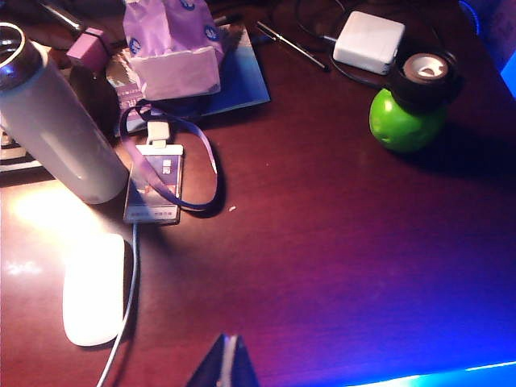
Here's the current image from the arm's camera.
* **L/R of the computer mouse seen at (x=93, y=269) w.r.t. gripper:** left
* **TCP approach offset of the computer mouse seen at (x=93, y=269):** 227 mm
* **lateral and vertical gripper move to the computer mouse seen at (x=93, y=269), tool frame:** left: 169 mm; down: 172 mm
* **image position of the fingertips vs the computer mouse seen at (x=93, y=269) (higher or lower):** lower
